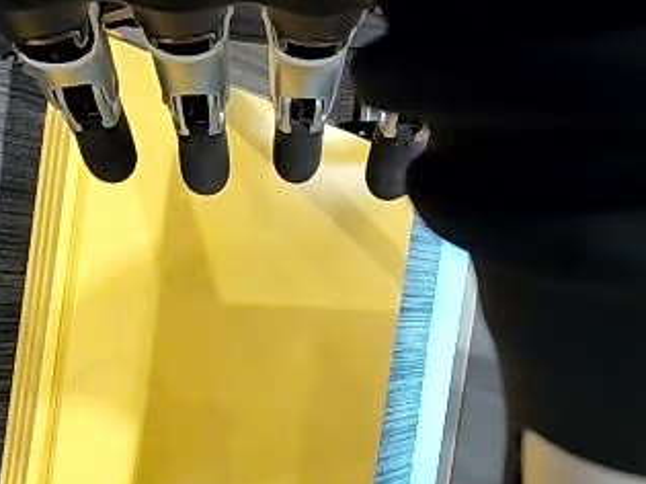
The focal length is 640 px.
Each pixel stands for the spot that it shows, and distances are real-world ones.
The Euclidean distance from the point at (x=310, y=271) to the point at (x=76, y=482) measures 32 cm.
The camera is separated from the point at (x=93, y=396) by 47 cm.
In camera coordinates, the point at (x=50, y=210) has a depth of 46 cm.
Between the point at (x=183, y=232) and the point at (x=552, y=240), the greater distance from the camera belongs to the point at (x=183, y=232).
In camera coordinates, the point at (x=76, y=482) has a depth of 46 cm.
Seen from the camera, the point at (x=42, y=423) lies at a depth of 44 cm.
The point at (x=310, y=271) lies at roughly 68 cm from the camera.
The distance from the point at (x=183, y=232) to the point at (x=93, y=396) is 16 cm.
